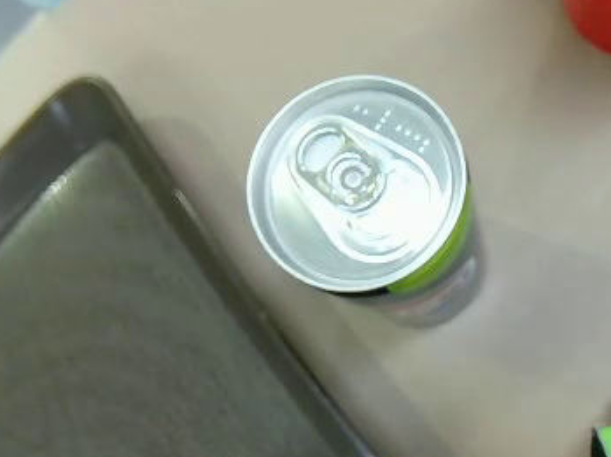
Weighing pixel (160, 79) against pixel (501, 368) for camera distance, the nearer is pixel (501, 368).
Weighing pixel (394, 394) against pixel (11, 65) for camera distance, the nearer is pixel (394, 394).
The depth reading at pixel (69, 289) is 25.9 centimeters.
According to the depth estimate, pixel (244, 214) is 25.3 centimeters from the camera.
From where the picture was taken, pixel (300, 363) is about 23.4 centimeters away.
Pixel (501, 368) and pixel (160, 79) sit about 18.7 centimeters from each other.
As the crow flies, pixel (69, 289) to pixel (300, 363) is 10.5 centimeters.
